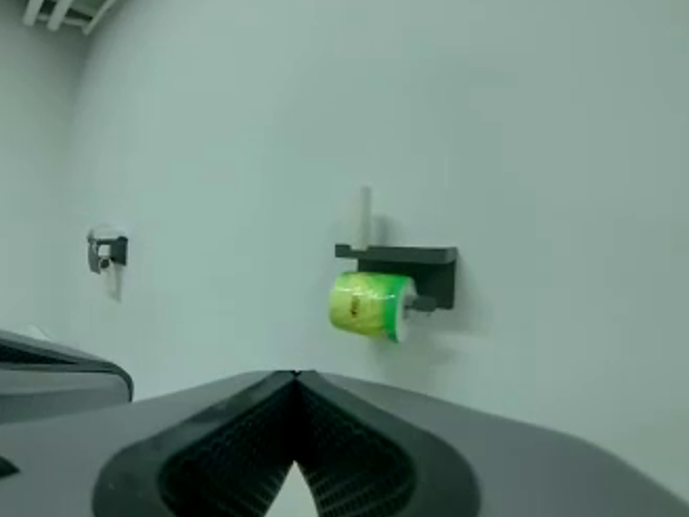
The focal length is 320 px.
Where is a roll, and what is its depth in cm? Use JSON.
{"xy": [369, 306], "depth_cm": 41.7}
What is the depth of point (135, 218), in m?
1.118
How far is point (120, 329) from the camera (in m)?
1.156
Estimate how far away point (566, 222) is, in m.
0.362
